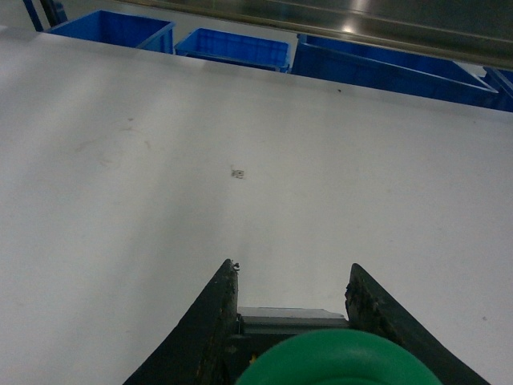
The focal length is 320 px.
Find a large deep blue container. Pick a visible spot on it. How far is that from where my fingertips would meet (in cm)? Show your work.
Where the fingertips would meet: at (291, 270), depth ≈ 10.1 cm
Large deep blue container: at (326, 59), depth ≈ 72.8 cm
Forward = object depth − fingertip depth = 72.8 − 10.1 = 62.7 cm
Right of the fingertips ≈ 13.7 cm
Down from the fingertips ≈ -33.7 cm
Straight-line distance = √(forward² + right² + down²) = √(62.7² + 13.7² + (-33.7)²) = 72.5 cm
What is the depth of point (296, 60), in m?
0.745
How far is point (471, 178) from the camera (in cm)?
41.0
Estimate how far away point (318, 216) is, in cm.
33.2
